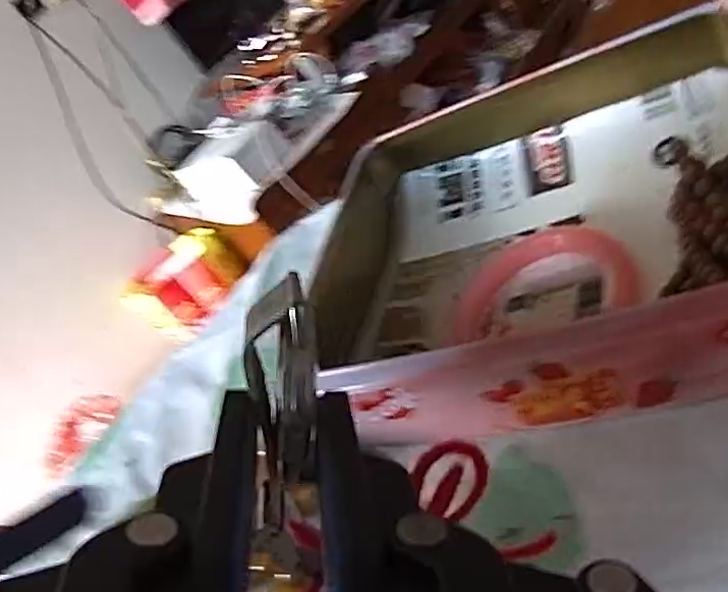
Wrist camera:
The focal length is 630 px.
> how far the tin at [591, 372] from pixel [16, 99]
Approximately 148 centimetres.
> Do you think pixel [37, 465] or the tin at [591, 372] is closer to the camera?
The tin at [591, 372], I think.
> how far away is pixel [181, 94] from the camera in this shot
Approximately 148 centimetres.
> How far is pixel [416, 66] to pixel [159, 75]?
Estimated: 64 centimetres.
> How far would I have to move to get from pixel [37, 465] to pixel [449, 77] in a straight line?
Close to 146 centimetres.
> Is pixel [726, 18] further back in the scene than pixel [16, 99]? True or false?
false
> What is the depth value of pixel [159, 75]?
144 centimetres, roughly.
